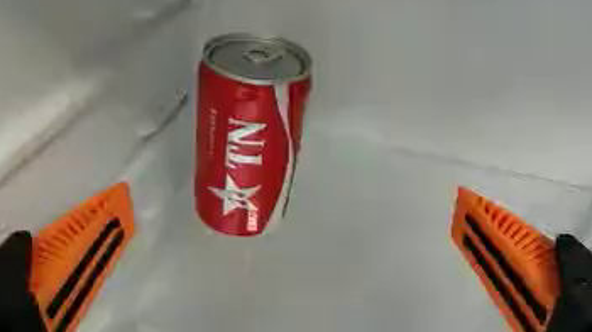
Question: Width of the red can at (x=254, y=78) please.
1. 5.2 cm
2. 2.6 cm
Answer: 1.

